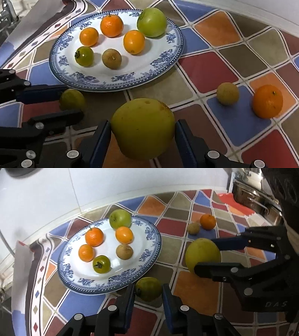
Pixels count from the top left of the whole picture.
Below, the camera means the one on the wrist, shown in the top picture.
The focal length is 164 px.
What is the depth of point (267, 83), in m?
0.19
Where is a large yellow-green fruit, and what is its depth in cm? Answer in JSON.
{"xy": [143, 128], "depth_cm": 10.2}
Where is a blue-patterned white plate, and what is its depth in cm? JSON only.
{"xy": [175, 45], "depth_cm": 23.6}
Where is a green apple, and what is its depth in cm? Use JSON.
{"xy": [152, 21], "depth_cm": 23.9}
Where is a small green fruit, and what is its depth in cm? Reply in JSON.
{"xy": [72, 99], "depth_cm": 15.0}
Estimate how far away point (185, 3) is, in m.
0.28
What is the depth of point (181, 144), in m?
0.10
